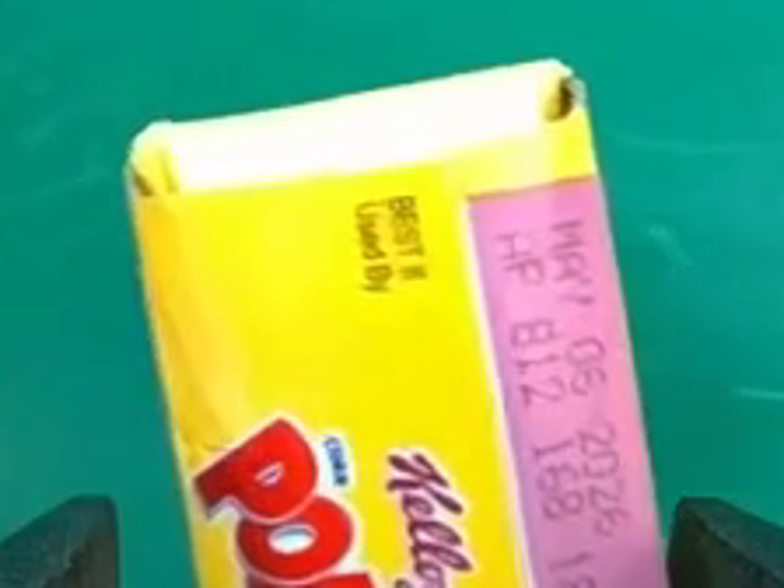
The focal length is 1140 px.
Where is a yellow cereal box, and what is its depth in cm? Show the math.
Pixel: (372, 229)
Endpoints: (193, 551), (649, 473)
Size in the image = √((649 - 193)² + (551 - 473)²) = 463 px
Real size ≈ 4.1 cm
Distance = focal length · real size / size in the image = 1140 · 4.1 / 463 = 10.1 cm
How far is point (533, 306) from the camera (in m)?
0.096
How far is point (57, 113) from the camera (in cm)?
22.1
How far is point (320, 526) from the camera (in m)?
0.099
